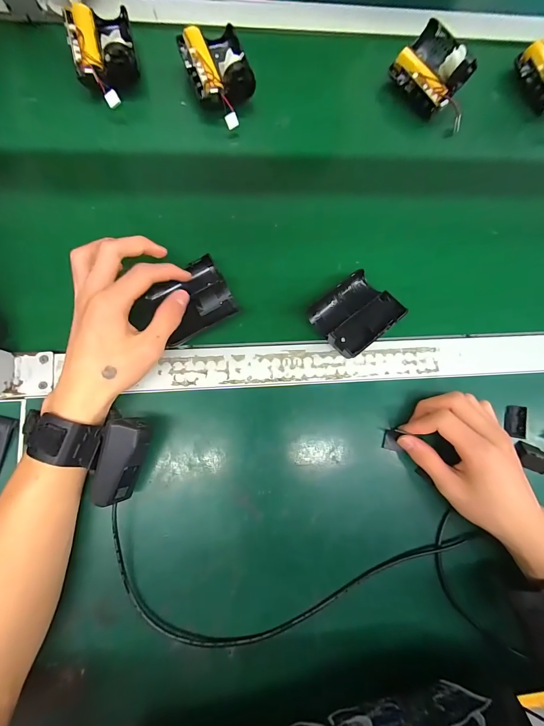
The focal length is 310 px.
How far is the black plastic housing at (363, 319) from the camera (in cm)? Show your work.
Endpoints: (328, 342), (387, 292)
Real size ≈ 8.0 cm
Size in pixels = √((387 − 328)² + (342 − 292)²) = 77 px
Depth = focal length × real size / size in pixels = 310 × 8.0 / 77 = 32.2 cm
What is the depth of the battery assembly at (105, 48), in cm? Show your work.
Endpoints: (91, 9), (112, 109)
Real size ≈ 11.3 cm
Size in pixels = √((112 − 91)² + (109 − 9)²) = 102 px
Depth = focal length × real size / size in pixels = 310 × 11.3 / 102 = 34.3 cm
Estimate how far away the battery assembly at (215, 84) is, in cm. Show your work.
Endpoints: (188, 25), (235, 129)
Real size ≈ 12.9 cm
Size in pixels = √((235 − 188)² + (129 − 25)²) = 114 px
Depth = focal length × real size / size in pixels = 310 × 12.9 / 114 = 35.1 cm
